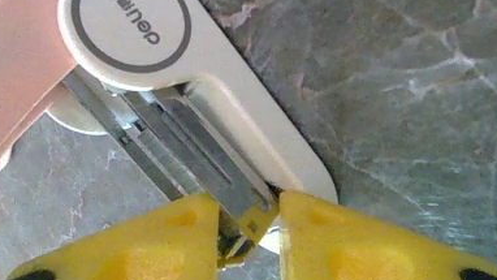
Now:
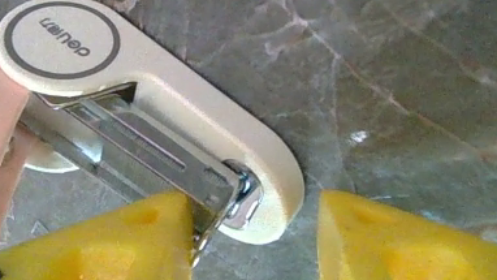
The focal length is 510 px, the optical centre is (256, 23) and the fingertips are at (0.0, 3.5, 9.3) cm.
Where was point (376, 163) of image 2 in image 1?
out of view
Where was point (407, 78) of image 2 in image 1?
out of view
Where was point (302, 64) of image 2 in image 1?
[458, 108]
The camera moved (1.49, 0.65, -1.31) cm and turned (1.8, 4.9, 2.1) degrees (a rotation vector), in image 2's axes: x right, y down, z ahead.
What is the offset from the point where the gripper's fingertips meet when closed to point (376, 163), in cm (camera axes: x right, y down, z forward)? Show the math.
Same point in image 1: out of view, so can't triangulate
Depth ≈ 8.6 cm
Right of the camera = (x − centre x) × depth / focal length = (376 − 256) × 8.6 / 510 = 2.0 cm
Down from the camera = (y − centre y) × depth / focal length = (163 − 23) × 8.6 / 510 = 2.4 cm
Offset = (right, down, depth) − fingertips = (2.0, 2.4, 8.6) − (0.0, 3.5, 9.3) = (2.0, -1.1, -0.7) cm
Between the fingers? maybe
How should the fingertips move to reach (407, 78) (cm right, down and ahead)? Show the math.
Same point in image 1: out of view, so can't triangulate
Depth ≈ 7.6 cm
Right of the camera = (x − centre x) × depth / focal length = (407 − 256) × 7.6 / 510 = 2.3 cm
Down from the camera = (y − centre y) × depth / focal length = (78 − 23) × 7.6 / 510 = 0.8 cm
Offset = (right, down, depth) − fingertips = (2.3, 0.8, 7.6) − (0.0, 3.5, 9.3) = (2.3, -2.7, -1.7) cm
Between the fingers? no
